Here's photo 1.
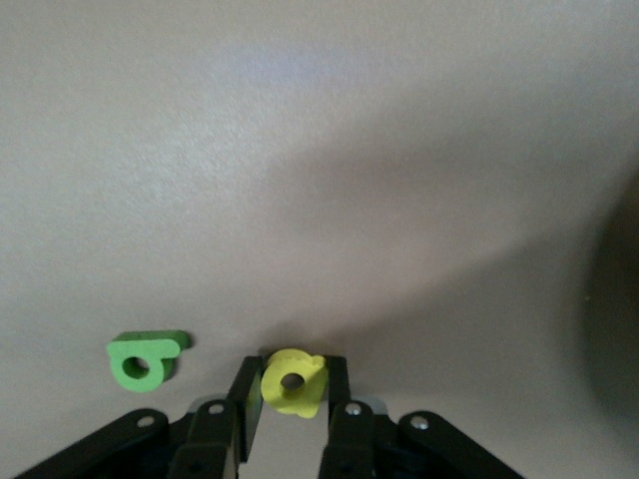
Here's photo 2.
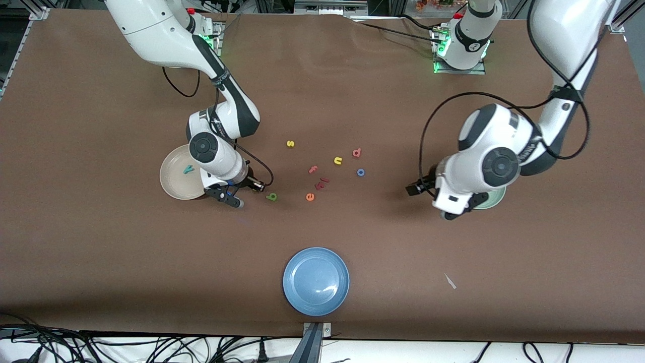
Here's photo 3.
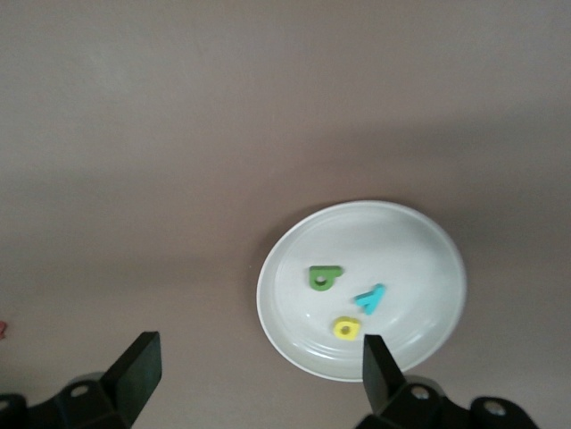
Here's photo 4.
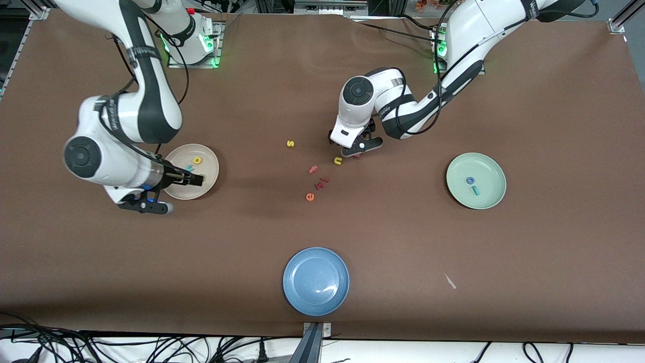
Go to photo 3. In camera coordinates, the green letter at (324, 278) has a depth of 34.6 cm.
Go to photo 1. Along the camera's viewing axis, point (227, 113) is 14.3 cm out.
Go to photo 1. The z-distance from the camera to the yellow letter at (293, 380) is 16.1 cm.
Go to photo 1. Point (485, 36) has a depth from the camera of 12.9 cm.
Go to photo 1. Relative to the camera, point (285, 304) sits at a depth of 15.7 cm.
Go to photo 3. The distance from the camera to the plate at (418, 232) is 32.1 cm.
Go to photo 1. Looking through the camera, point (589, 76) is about 12.8 cm away.
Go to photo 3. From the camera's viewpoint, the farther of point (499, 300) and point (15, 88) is point (499, 300).
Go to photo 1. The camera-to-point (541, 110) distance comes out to 13.2 cm.
